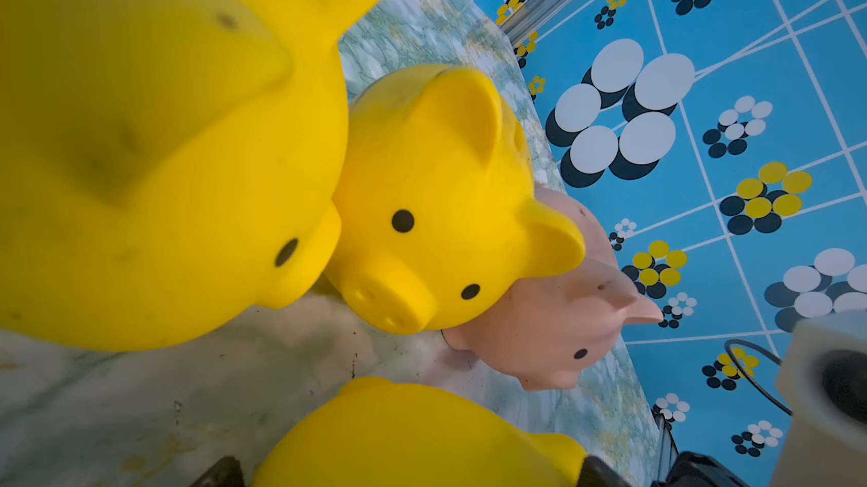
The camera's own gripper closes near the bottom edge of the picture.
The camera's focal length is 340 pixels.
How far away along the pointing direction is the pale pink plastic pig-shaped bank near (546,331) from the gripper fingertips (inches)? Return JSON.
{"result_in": 3.4}
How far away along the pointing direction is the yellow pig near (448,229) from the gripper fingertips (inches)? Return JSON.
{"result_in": 2.2}
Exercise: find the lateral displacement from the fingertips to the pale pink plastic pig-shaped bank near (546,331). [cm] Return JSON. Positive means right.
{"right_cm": 7.6}
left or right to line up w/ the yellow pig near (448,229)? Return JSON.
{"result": "right"}
